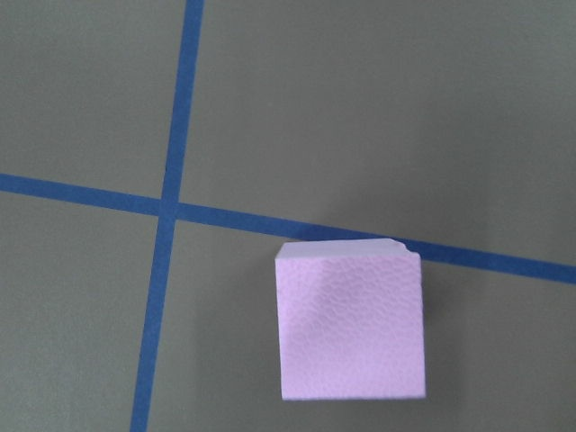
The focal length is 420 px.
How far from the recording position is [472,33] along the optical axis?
22.3 centimetres

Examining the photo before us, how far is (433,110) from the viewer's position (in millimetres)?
227

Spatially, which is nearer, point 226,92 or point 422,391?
point 422,391

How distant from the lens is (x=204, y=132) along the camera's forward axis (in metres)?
0.234

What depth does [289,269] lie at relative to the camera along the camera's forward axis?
0.173 meters

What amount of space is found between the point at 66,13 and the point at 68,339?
0.618 ft

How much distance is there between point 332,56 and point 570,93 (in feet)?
0.421

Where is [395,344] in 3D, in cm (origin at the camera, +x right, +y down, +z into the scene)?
(4.4, 5.2, 17.2)

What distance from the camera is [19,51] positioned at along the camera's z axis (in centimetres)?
23.8

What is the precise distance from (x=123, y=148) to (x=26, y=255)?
0.284 feet

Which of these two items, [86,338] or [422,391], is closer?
[422,391]

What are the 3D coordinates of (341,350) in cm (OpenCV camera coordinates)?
(2.2, 5.5, 17.3)

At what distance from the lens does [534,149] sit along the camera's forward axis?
0.738ft

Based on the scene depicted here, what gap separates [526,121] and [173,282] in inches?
8.45

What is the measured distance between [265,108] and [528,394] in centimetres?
21.8

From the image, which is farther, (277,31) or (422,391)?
(277,31)

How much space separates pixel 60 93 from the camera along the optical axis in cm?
23.8

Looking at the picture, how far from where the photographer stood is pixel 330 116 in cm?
23.0

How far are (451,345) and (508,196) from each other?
8.8 cm

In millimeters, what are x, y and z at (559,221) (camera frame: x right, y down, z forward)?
(148, 2, 227)

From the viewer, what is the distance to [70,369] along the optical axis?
249 mm
